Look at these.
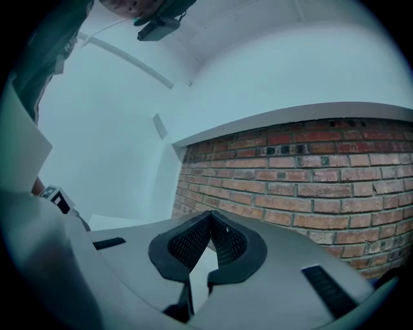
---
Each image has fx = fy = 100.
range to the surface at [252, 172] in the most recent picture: 44.0 centimeters
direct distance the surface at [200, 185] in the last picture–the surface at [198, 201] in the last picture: 10.3 centimeters
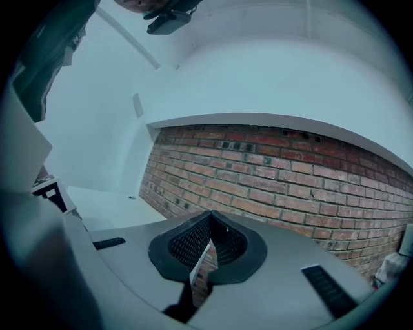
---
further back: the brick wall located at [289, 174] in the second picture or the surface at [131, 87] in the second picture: the surface at [131, 87] in the second picture
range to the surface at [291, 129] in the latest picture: 40.5 centimeters
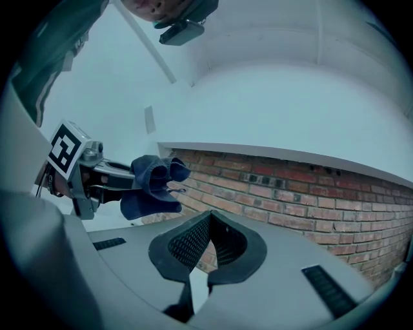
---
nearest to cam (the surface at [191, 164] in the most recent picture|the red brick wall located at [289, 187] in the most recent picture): the red brick wall located at [289, 187] in the most recent picture
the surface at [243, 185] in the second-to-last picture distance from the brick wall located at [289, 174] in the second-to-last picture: 22.3 centimeters
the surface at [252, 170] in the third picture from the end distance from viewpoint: 44.3 centimeters
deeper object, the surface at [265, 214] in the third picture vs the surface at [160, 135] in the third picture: the surface at [160, 135] in the third picture
